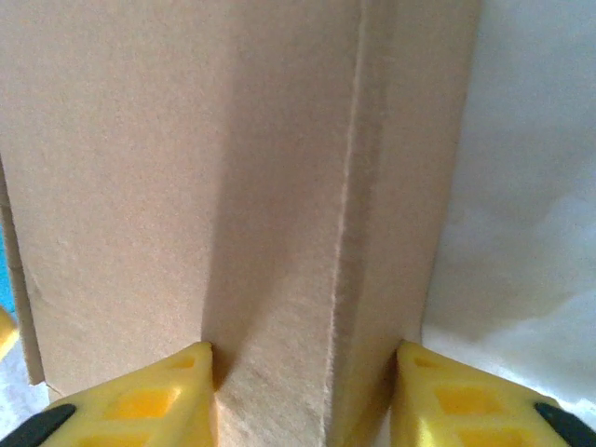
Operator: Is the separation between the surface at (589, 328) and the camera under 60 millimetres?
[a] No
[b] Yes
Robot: a
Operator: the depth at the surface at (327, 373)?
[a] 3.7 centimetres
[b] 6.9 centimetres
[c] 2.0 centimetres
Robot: b
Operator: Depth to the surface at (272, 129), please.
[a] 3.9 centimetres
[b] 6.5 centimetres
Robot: b
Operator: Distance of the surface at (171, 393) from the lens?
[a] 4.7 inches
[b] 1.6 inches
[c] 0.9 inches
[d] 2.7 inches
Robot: d
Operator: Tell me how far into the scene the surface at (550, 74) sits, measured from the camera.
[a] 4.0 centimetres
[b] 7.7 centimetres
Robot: b
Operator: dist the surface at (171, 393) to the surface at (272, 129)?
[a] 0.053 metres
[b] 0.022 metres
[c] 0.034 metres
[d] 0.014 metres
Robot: a
